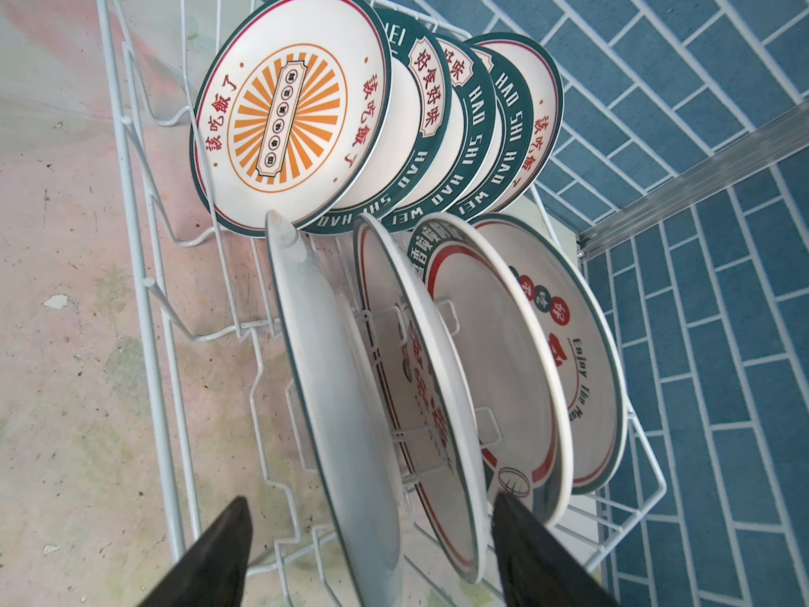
**Question:** How far are you from the sunburst plate seen at (289, 115)? Measure from the fingertips. Measure in centimetres.
**Answer:** 26.9 cm

**Question:** Along the direction of approach, how far does the white-backed plate seen at (336, 393) lie ahead of the tips in centimetres?
**Answer:** 2.2 cm

**Question:** how much do we translate the arm in the plane perpendicular to the gripper's axis to target the white-backed plate seen at (336, 393)
Measure in centimetres.
**Answer:** left: 0.8 cm, then up: 2.1 cm

**Question:** Camera view: the green-rimmed plates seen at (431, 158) left or right of the gripper?
**Answer:** right

**Question:** in gripper-cam coordinates, is the green-rimmed plates an up move or a down move?
**Answer:** up

**Question:** How far ahead along the tool axis is the green-rimmed plates from the TCP in centimetres?
**Answer:** 21.3 cm

